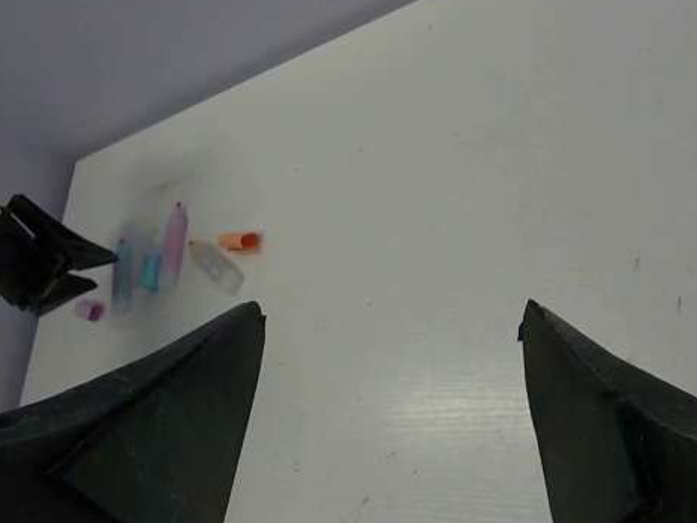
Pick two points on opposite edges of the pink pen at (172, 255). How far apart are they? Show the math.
Real span ~ 10.0 cm
Endpoints: (168, 286), (180, 203)
Apparent span = sqrt((180 - 168)**2 + (286 - 203)**2) = 84 px
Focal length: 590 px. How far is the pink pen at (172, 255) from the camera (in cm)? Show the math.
Depth = focal length * real span / apparent span = 590 * 10.0 / 84 = 70.2 cm
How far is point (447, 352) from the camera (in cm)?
43.7
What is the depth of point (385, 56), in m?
0.573
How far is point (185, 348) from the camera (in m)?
0.109
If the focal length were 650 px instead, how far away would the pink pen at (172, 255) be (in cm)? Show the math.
Depth = focal length * real span / apparent span = 650 * 10.0 / 84 = 77.4 cm
